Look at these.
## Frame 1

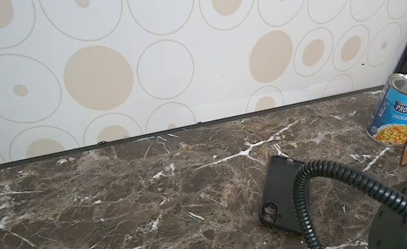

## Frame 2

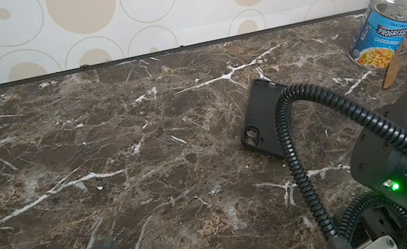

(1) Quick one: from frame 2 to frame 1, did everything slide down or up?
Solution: Down
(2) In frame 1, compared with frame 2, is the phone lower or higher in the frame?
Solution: Lower
